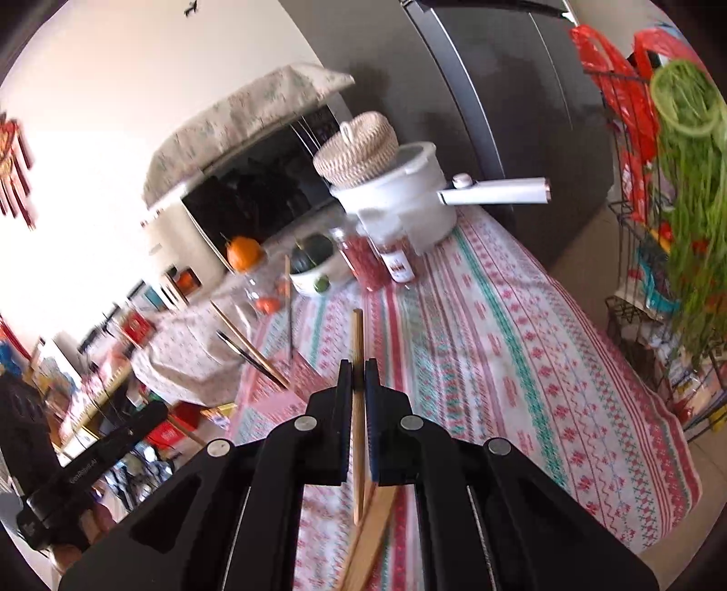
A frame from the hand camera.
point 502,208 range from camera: 23.0 inches
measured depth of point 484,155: 20.7 inches
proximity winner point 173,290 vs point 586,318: Point 586,318
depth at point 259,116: 21.4 inches
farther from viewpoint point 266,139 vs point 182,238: Point 182,238
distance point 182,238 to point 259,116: 15.9 inches
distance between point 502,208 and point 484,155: 5.4 inches
